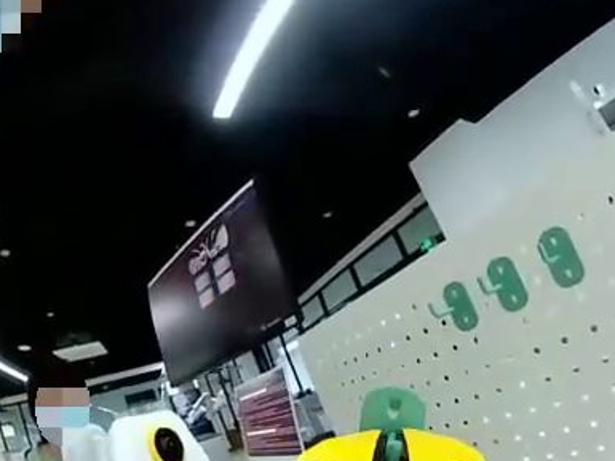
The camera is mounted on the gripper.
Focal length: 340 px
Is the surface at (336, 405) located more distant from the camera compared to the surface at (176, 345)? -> no
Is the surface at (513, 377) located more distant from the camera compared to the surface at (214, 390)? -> no
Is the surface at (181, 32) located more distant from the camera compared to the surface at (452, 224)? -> no
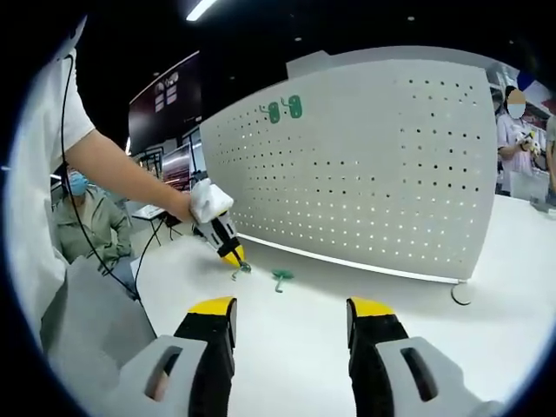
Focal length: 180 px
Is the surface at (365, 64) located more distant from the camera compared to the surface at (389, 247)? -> no
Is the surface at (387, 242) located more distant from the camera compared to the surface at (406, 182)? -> yes
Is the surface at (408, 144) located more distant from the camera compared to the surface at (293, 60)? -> no
